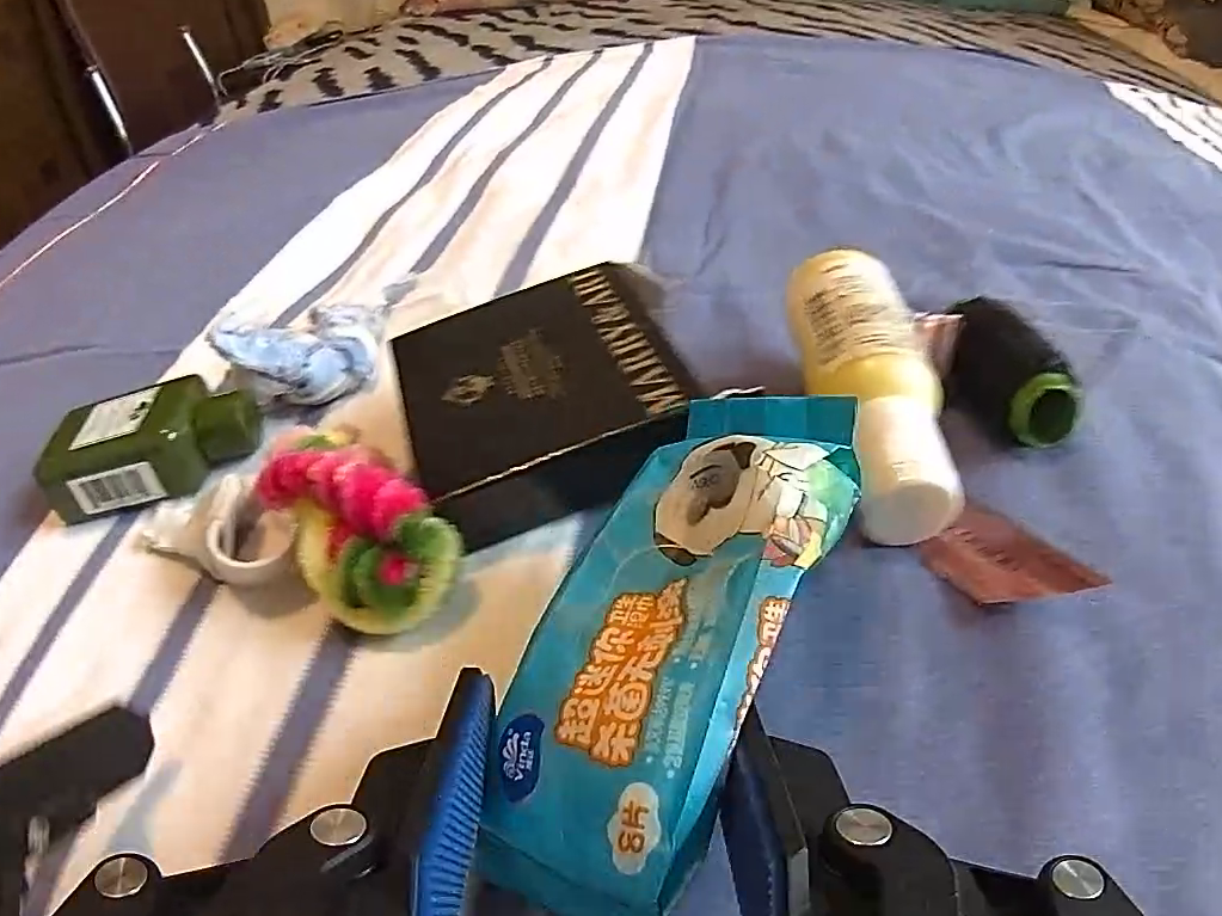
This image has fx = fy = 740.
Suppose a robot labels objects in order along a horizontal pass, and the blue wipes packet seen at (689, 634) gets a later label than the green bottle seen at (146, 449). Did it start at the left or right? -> Left.
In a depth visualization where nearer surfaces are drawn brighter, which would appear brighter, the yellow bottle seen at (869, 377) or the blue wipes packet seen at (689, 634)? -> The blue wipes packet.
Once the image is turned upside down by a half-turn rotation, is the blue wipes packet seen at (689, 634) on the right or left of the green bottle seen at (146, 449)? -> Left.
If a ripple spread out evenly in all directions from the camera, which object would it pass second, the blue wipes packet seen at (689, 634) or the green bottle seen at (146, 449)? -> The green bottle.
